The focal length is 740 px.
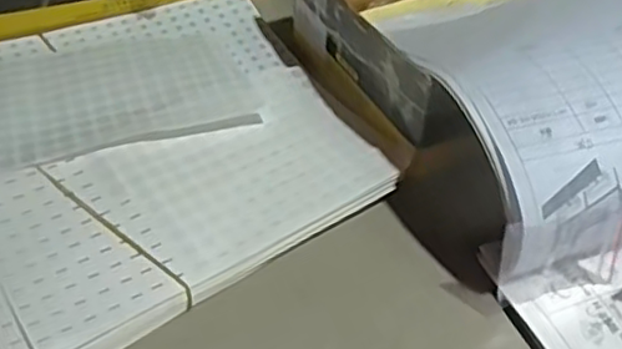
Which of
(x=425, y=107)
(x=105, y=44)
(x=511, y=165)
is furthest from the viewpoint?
(x=105, y=44)

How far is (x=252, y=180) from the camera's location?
1.418 ft

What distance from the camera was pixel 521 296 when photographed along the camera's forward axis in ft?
1.29

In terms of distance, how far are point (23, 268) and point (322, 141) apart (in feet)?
0.61

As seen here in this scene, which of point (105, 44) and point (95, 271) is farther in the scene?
point (105, 44)

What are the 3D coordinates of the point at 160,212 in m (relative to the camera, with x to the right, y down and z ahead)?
(-0.083, 0.021, 0.409)

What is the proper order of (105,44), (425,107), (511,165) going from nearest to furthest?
1. (511,165)
2. (425,107)
3. (105,44)

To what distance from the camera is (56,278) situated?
0.38 meters

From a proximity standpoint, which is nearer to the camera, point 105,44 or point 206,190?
point 206,190

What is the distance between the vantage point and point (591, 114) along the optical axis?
1.296ft

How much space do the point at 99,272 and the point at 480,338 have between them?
19.6 centimetres

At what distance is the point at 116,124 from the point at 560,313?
0.906 ft

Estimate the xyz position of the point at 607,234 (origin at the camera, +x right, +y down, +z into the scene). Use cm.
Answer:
(15.5, 3.1, 39.3)

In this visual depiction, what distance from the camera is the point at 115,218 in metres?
0.40

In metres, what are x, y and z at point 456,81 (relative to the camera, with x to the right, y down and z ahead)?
(0.080, -0.051, 0.408)

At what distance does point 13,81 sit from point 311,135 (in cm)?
21.0

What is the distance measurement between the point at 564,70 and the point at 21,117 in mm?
329

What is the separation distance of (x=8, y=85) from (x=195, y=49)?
13.0cm

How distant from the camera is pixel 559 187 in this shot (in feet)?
1.23

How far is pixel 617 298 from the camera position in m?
0.40

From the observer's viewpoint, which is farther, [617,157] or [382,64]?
[382,64]

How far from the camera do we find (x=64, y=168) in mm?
429

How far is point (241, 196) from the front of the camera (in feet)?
1.39
